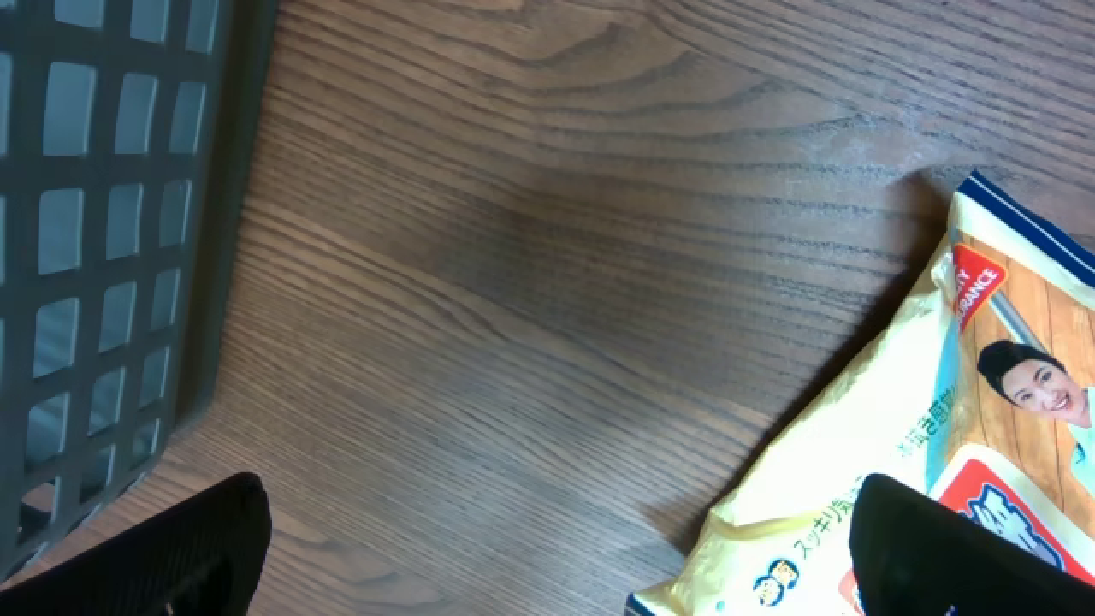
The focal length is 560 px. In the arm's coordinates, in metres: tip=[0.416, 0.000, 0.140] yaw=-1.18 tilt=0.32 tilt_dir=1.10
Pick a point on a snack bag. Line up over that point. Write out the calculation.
Snack bag: pixel (952, 411)
Going straight down, the gripper lands at: (620, 317)
Offset right in the image ≈ 0.116 m
Offset up in the image ≈ -0.018 m
Image right, in the arm's axes = (cos(yaw), sin(yaw)) = (cos(-1.18), sin(-1.18)) = (0.381, -0.925)
Image up, in the arm's axes = (-sin(yaw), cos(yaw)) = (0.925, 0.381)
Move = offset right × image right + offset up × image up = 0.116 × (0.381, -0.925) + (-0.018) × (0.925, 0.381) = (0.028, -0.114) m
New position = tip + move = (0.416, 0.000) + (0.028, -0.114) = (0.444, -0.114) m
Length of the move = √(0.028² + (-0.114)²) = 0.117 m
Lined up already (within 0.02 m)? 0.117 ≥ 0.02, so no
